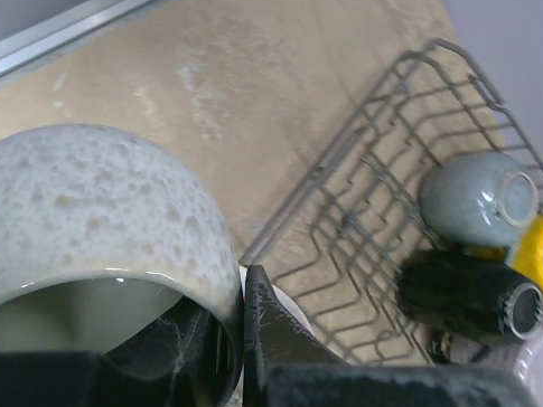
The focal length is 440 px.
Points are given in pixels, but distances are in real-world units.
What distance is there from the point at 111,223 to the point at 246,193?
302 mm

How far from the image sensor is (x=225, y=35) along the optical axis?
384mm

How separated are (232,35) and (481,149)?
331mm

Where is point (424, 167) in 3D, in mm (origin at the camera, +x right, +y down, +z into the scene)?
(169, -40, 484)

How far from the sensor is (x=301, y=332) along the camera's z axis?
89mm

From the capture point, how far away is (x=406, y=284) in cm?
44.8

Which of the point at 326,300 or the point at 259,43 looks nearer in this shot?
the point at 259,43

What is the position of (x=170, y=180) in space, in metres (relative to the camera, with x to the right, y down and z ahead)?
(-0.026, -0.006, 0.110)

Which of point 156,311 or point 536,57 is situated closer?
point 156,311

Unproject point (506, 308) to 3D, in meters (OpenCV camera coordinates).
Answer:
(0.195, 0.087, 0.366)

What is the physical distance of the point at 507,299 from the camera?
36.6 cm

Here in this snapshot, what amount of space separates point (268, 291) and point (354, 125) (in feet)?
1.16

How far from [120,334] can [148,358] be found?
0.08 metres

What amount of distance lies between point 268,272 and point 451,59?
330 millimetres

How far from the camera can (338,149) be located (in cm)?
43.5

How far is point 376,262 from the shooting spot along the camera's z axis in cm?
45.5

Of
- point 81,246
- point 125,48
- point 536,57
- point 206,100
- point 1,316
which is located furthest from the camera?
point 536,57

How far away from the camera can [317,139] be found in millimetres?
425

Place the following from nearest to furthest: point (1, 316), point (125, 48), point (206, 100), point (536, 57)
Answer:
point (1, 316), point (125, 48), point (206, 100), point (536, 57)

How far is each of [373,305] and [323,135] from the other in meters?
0.18

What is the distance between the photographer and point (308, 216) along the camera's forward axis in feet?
1.38

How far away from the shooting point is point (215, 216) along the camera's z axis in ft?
0.40

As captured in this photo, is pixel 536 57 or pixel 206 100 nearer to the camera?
pixel 206 100
